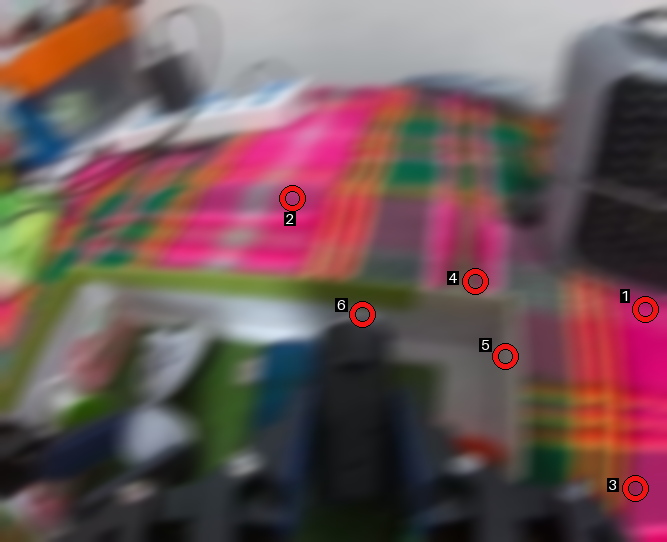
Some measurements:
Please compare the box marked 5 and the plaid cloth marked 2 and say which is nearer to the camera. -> the box
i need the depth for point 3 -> 0.087 meters
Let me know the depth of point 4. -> 0.173 meters
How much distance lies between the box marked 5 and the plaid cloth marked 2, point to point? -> 0.163 meters
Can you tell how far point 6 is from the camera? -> 0.127 meters
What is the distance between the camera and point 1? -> 0.140 meters
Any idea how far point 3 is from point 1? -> 0.097 meters
